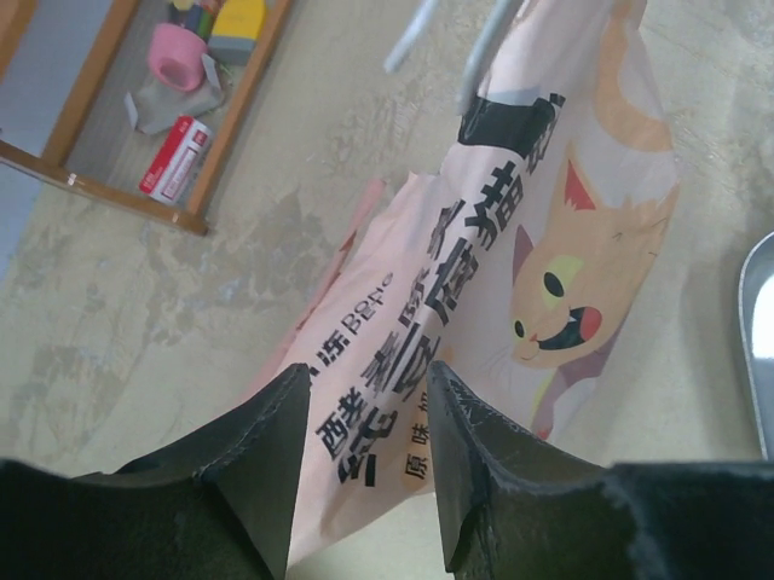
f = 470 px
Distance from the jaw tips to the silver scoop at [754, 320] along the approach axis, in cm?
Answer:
8.7 centimeters
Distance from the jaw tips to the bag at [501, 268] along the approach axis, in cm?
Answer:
5.3 centimeters
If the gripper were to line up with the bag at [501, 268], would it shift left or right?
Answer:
right
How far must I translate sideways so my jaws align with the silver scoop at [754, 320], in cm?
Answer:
right 21.7 centimeters
